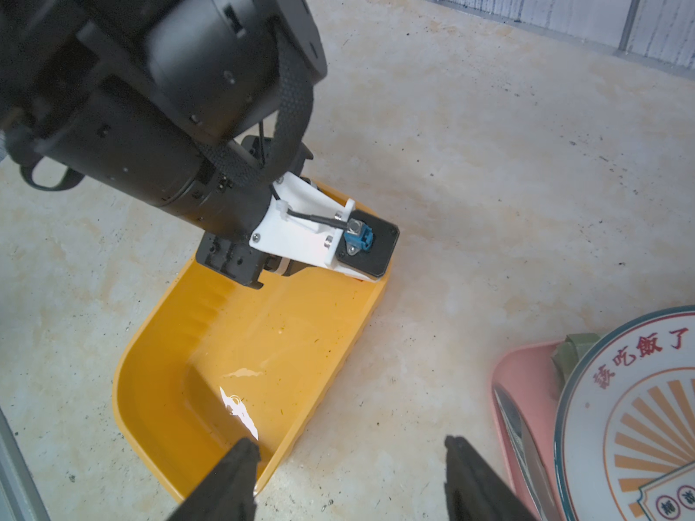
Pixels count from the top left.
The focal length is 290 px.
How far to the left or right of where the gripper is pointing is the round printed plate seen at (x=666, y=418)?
Right: 0.213 metres.

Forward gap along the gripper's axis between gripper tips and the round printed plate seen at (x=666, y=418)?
About 0.076 metres.

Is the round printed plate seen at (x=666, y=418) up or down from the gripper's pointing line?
Down.

